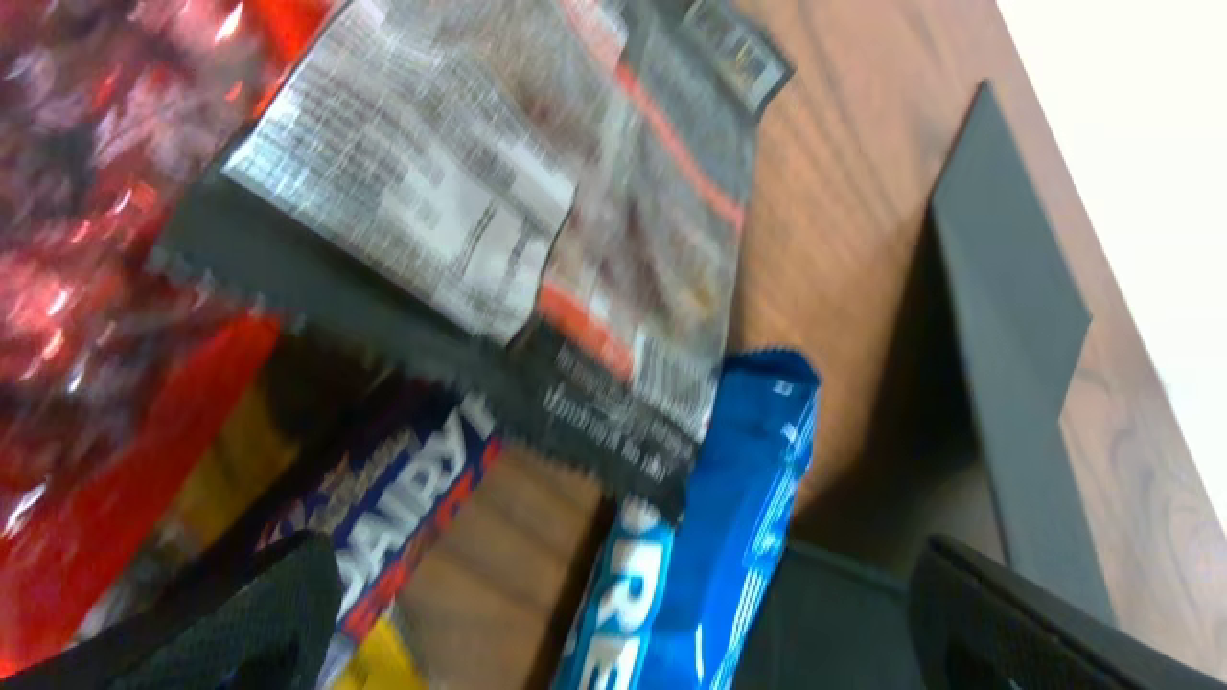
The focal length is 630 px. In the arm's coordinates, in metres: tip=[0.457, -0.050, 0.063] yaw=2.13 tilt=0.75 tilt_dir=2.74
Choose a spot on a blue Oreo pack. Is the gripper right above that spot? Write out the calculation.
Blue Oreo pack: pixel (679, 575)
Going straight down, the gripper lands at: (486, 497)
Offset right in the picture ≈ 0.047 m
Offset up in the picture ≈ -0.026 m
Picture right, in the arm's axes = (cos(yaw), sin(yaw)) = (cos(2.13), sin(2.13)) = (-0.531, 0.848)
Picture up, in the arm's axes = (-sin(yaw), cos(yaw)) = (-0.848, -0.531)
Move = offset right * picture right + offset up * picture up = 0.047 * (-0.531, 0.848) + (-0.026) * (-0.848, -0.531) = (-0.003, 0.054) m
New position = tip + move = (0.457, -0.050) + (-0.003, 0.054) = (0.454, 0.004) m
Length of the move = sqrt((-0.003)^2 + 0.054^2) = 0.054 m
Lined up (within 0.02 m)? 0.054 >= 0.02, so no
